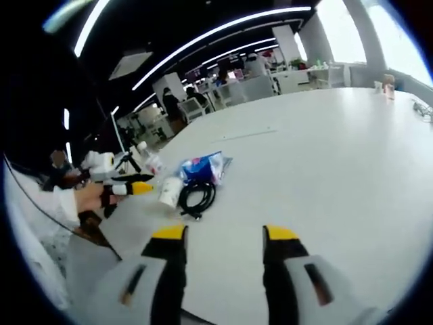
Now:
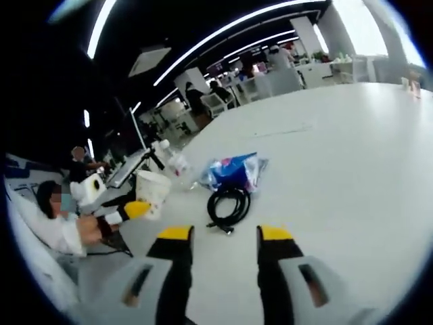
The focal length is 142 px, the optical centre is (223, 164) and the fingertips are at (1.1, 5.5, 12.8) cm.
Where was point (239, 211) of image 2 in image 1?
[206, 201]
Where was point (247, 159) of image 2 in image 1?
[213, 156]
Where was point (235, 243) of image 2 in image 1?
[203, 227]
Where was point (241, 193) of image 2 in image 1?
[208, 186]
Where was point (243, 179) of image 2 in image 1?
[209, 174]
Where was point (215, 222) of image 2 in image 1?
[186, 211]
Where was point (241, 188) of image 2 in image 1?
[208, 182]
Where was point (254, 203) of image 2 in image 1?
[218, 194]
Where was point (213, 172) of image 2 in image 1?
[184, 169]
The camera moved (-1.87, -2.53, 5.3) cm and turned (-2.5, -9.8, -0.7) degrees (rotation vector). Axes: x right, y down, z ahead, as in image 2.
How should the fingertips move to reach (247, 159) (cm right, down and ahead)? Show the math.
Match in image 1: (213, 156)
Lens distortion: small
With the camera's turn undone = (213, 156) rotated by (2.5, 9.8, 0.7) degrees = (238, 150)
Disparity in x = 238 - 247 = -9 px, too small to triangulate
Depth ≈ 30.8 cm
Right of the camera ≈ 5.5 cm
Down from the camera ≈ -1.0 cm
From the fingertips = (right, down, depth) - fingertips = (5.5, -1.0, 30.8) - (1.1, 5.5, 12.8) = (4.4, -6.5, 18.0) cm
Would closing now pinch that exact spot? no
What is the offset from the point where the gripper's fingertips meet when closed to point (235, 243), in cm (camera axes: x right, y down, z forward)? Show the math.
Match in image 1: (203, 227)
Lens distortion: too large to triangulate
Depth ≈ 23.7 cm
Right of the camera ≈ 2.4 cm
Down from the camera ≈ 14.9 cm
From the fingertips = (right, down, depth) - fingertips = (2.4, 14.9, 23.7) - (1.1, 5.5, 12.8) = (1.3, 9.4, 10.9) cm
Would closing now pinch that exact spot? no
